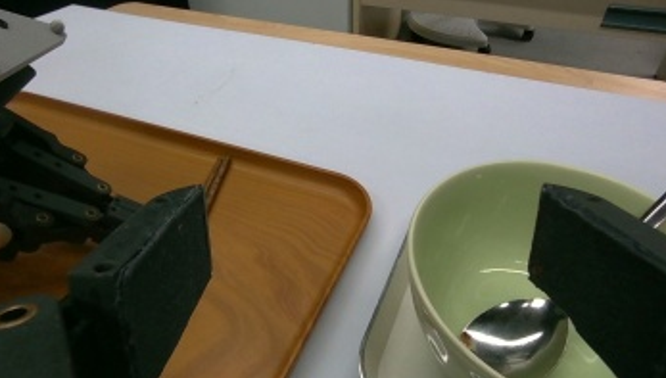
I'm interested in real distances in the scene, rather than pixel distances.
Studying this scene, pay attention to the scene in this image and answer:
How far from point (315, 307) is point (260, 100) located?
9.19 inches

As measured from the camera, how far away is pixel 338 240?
25.0 cm

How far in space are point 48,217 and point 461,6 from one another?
4.611ft

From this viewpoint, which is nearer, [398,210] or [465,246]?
[465,246]

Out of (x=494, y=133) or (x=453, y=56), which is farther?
(x=453, y=56)

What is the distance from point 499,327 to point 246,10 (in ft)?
5.61

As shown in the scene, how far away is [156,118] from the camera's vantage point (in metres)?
0.37

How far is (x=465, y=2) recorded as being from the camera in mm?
1323

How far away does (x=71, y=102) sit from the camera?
0.39 meters

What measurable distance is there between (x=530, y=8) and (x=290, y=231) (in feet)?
4.30

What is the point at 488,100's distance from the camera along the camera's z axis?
1.238ft

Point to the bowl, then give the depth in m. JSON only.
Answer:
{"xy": [438, 229], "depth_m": 0.192}

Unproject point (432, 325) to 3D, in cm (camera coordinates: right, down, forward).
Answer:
(3.4, 4.7, 14.3)

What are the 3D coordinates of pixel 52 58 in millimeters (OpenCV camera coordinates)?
(-319, -149, 468)

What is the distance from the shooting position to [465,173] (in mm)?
196

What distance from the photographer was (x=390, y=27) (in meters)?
1.87

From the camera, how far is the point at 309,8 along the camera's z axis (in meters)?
1.52
